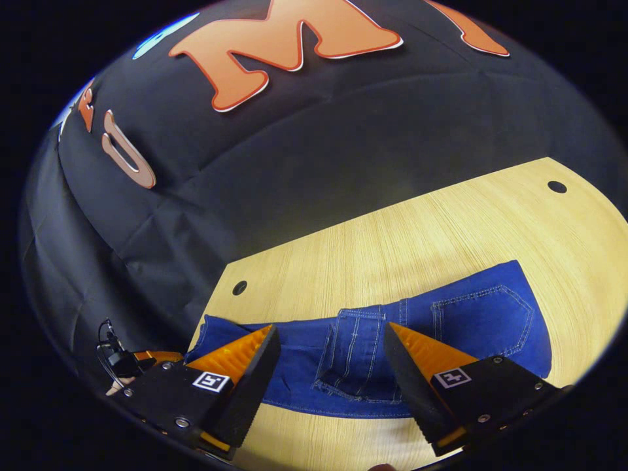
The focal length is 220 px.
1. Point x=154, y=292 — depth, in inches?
That's 20.9 in.
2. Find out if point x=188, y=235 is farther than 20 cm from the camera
yes
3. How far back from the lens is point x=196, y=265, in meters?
Point x=196, y=265 sits about 0.582 m away.
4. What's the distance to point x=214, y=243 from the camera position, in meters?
Close to 0.559 m.
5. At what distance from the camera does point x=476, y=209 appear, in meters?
0.297 m from the camera.
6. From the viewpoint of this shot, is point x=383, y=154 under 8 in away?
no
